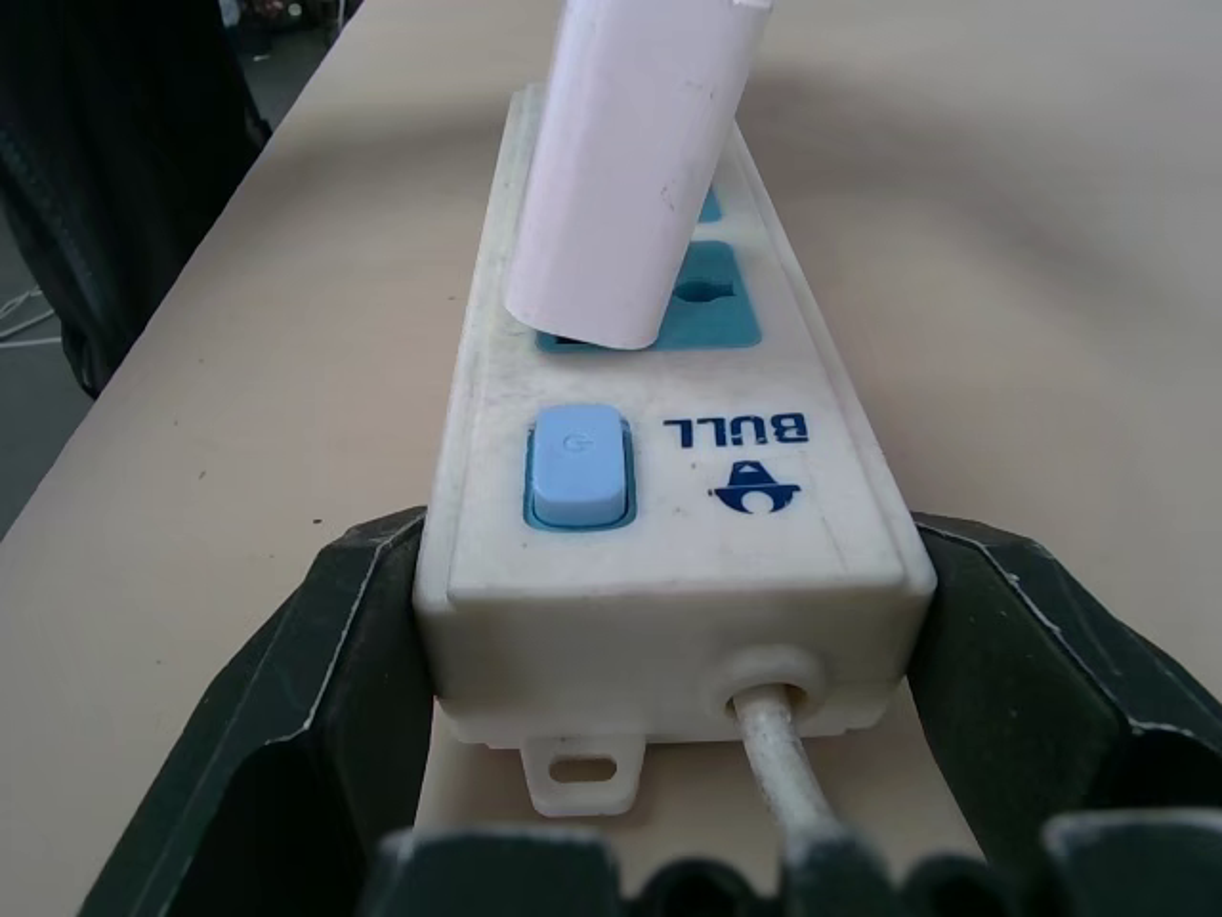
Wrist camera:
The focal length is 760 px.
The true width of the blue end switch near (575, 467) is 1.2 cm.
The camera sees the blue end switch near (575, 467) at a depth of 8.6 cm.
